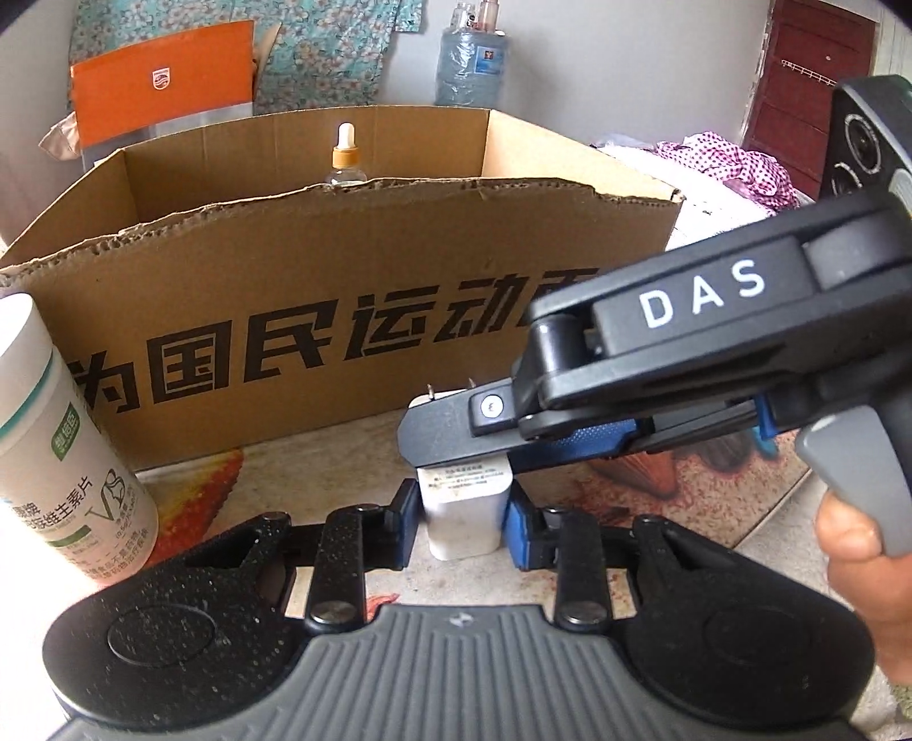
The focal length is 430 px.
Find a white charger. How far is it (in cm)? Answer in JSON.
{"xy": [465, 525], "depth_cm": 13.3}
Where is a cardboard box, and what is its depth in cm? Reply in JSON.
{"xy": [342, 274], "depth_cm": 14.3}
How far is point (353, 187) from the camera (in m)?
0.12
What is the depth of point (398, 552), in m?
0.11
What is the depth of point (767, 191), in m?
0.44
